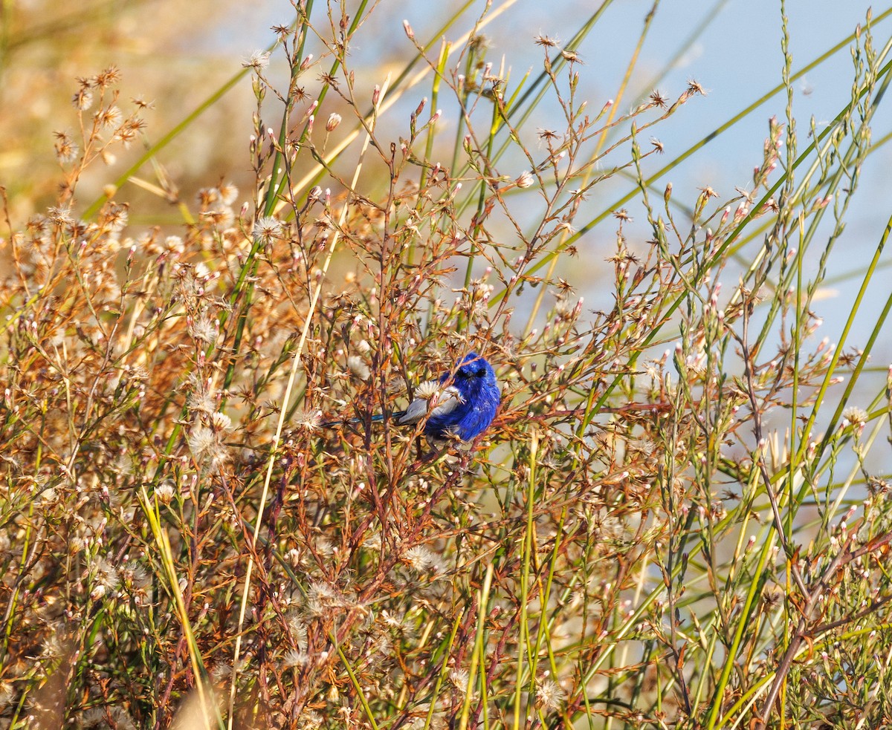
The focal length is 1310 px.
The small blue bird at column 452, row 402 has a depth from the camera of 79.7 centimeters.
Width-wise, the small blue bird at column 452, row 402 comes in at 4.2 centimeters.
